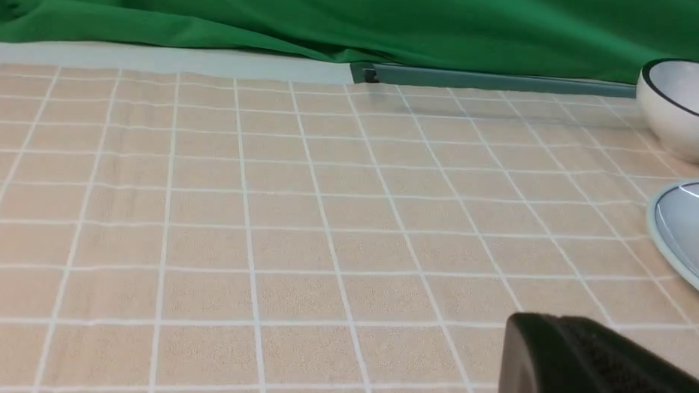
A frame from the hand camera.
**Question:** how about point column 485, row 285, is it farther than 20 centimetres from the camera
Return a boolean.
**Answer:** true

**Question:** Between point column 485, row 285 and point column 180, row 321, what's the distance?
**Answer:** 16.9 centimetres

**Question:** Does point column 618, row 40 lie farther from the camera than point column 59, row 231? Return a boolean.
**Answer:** true

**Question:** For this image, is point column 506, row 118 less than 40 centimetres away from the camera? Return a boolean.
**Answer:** false

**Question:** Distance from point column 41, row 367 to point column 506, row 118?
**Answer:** 41.5 centimetres

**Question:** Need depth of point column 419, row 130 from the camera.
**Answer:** 53.3 centimetres

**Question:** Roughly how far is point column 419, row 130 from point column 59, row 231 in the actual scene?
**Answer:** 28.3 centimetres

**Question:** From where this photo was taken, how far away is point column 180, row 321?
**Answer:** 32.1 centimetres

